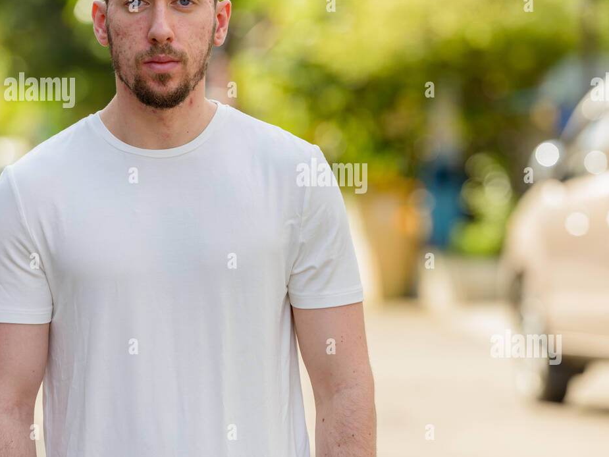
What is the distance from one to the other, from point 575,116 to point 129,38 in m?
7.80

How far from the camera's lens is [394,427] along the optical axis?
906 centimetres

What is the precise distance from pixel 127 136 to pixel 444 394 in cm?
765

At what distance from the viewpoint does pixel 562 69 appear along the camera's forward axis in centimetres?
2196

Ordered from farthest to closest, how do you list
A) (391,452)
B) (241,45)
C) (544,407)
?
1. (241,45)
2. (544,407)
3. (391,452)

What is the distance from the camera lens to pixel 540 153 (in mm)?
9663

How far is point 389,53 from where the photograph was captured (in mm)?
17768

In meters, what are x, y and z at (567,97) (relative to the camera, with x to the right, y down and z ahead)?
(4.01, -1.99, 22.59)

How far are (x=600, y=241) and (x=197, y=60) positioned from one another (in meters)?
6.41

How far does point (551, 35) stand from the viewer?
60.7ft

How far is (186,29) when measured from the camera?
9.86 feet

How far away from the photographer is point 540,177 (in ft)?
34.9

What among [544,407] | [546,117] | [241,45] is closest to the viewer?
[544,407]

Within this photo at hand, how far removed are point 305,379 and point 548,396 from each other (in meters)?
1.94

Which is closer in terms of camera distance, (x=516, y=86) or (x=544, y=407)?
(x=544, y=407)

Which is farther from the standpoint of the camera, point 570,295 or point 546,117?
point 546,117

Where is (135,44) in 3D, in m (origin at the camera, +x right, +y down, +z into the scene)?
(-0.34, -0.37, 3.00)

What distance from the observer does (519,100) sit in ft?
63.4

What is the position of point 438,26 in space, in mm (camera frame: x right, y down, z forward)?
(1627, -2452, 17986)

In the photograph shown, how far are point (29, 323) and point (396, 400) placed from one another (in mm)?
7389

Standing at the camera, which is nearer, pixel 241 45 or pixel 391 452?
pixel 391 452

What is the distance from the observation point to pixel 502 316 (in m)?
15.1

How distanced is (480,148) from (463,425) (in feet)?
35.9
